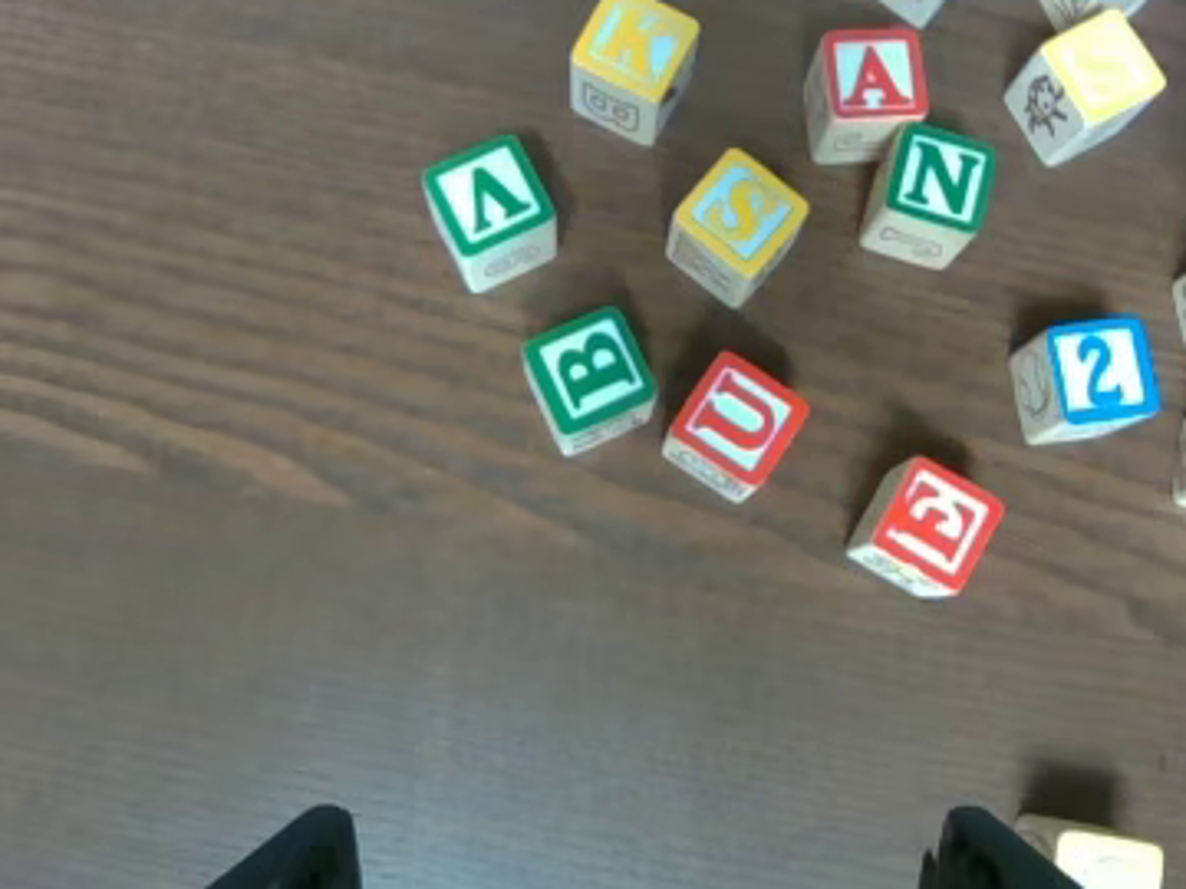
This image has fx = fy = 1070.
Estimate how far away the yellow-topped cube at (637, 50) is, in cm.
30.8
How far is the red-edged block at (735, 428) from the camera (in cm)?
30.1
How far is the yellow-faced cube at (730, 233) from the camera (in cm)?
31.6
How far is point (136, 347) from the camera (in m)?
0.325
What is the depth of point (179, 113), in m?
0.338
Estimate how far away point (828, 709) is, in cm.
32.0
